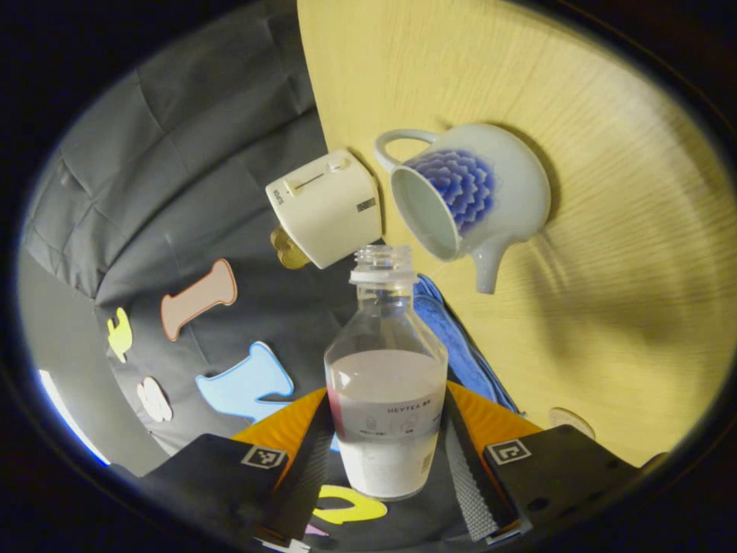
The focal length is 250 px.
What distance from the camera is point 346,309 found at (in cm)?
55.5

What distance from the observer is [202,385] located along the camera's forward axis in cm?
51.6

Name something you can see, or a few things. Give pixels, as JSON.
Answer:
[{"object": "white teapot", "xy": [493, 183]}, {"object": "clear bottle", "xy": [384, 361]}, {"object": "round coaster", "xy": [570, 421]}]

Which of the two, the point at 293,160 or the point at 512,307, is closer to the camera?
the point at 512,307

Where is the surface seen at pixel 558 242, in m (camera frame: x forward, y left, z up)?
(0.131, -0.131, 0.028)

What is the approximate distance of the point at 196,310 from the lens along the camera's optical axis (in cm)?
56.1

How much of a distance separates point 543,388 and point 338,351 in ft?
0.97

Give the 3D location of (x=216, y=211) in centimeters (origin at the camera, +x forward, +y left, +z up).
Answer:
(45.4, 34.1, 16.4)

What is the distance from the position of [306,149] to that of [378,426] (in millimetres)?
576

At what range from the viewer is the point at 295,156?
473 millimetres

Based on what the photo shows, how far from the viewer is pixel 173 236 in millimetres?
439

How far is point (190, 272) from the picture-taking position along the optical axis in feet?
1.55

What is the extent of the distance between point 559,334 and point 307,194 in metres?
0.37

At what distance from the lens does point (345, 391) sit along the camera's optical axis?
96 millimetres

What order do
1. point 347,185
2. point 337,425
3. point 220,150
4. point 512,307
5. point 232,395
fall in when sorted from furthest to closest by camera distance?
point 232,395 > point 220,150 > point 347,185 > point 512,307 > point 337,425

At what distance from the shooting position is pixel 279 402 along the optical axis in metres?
0.51

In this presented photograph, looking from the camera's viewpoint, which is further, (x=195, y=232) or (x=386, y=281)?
(x=195, y=232)

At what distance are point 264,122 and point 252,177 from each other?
0.515 feet
